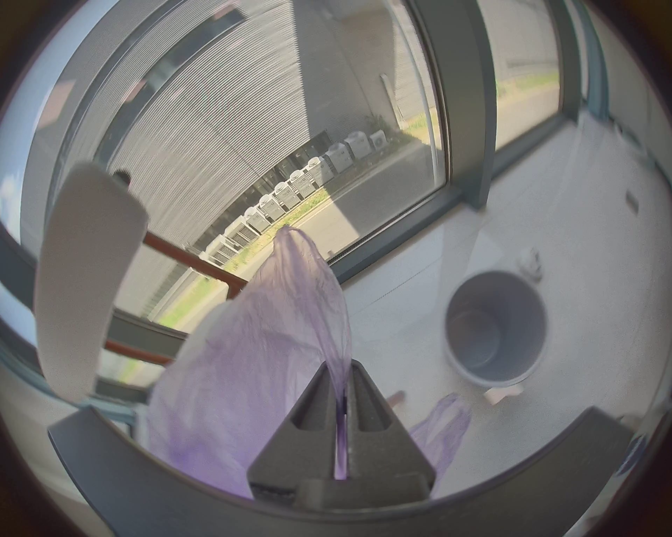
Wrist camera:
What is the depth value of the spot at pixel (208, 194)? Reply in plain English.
Roughly 39.7 cm from the viewpoint.

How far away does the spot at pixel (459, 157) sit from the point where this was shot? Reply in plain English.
The spot at pixel (459, 157) sits about 48.6 cm away.

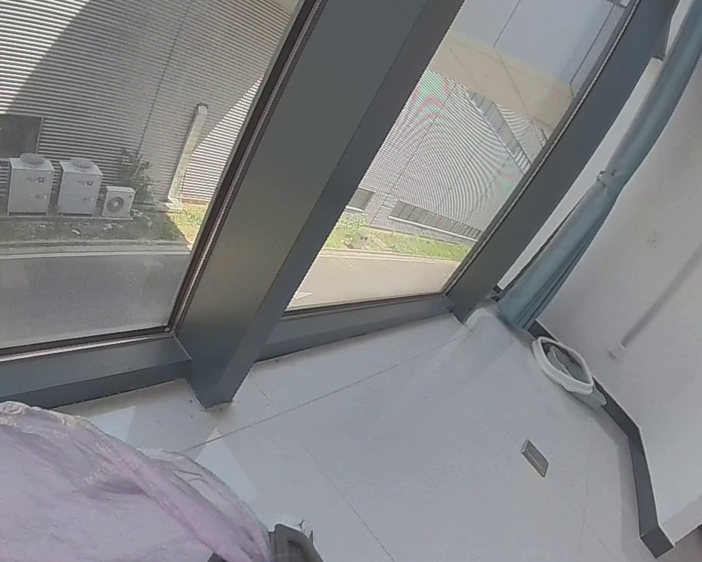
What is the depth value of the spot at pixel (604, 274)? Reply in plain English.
Roughly 246.0 cm from the viewpoint.

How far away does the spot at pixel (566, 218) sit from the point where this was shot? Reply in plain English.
The spot at pixel (566, 218) sits about 226.2 cm away.

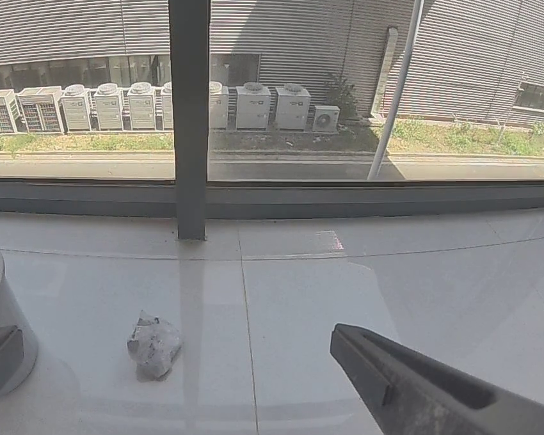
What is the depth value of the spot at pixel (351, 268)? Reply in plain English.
Roughly 80.5 cm from the viewpoint.

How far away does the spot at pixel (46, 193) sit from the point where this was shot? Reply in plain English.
The spot at pixel (46, 193) sits about 74.3 cm away.

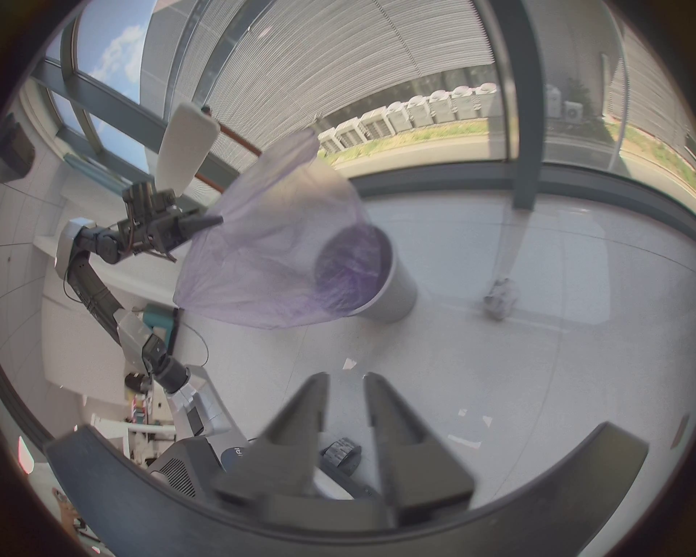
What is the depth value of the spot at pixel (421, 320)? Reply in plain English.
Roughly 50.6 cm from the viewpoint.

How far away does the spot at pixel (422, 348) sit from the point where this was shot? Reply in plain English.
The spot at pixel (422, 348) sits about 47.7 cm away.

